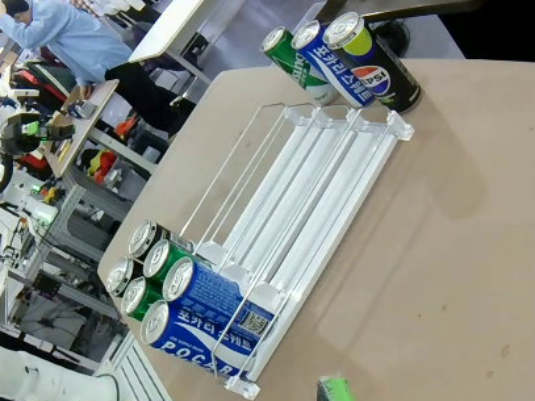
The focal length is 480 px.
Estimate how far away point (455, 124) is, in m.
0.487
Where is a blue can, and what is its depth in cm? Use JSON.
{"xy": [175, 331], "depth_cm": 50.0}
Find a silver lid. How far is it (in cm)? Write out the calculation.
Location: (179, 279)
Edges: (167, 300), (188, 258)
Size in pixels = sqrt((188 - 167)**2 + (300 - 258)**2) = 47 px
Actual size ~ 5.1 cm
Distance from the camera = focal length * actual size / size in pixels = 480 * 5.1 / 47 = 52.1 cm
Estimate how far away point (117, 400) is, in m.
1.083
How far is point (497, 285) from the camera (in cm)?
37.5
